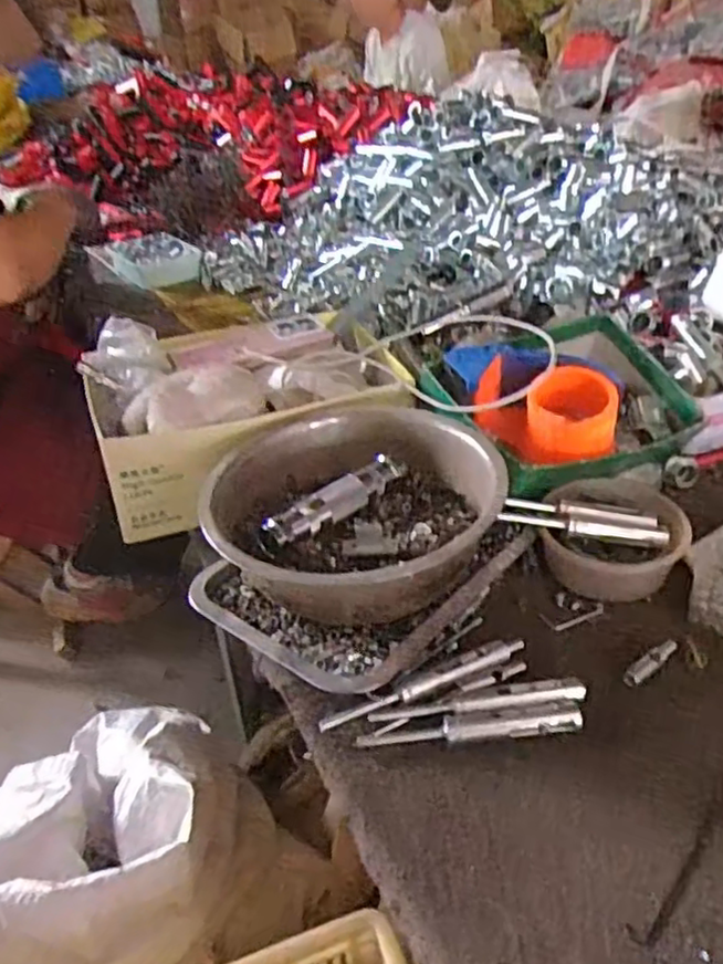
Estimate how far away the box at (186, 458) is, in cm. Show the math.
Endpoints: (116, 517), (408, 371)
Physical size ≈ 32.1 cm
Size in pixels = √((408 − 116)² + (517 − 371)²) = 326 px
Focal length ≈ 730 px
Depth = focal length × physical size / size in pixels = 730 × 32.1 / 326 = 71.9 cm
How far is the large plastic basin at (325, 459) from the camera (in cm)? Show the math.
Endpoints: (199, 505), (504, 505)
Physical size ≈ 23.8 cm
Size in pixels = 504 − 199 = 305 px
Depth = focal length × physical size / size in pixels = 730 × 23.8 / 305 = 57.0 cm
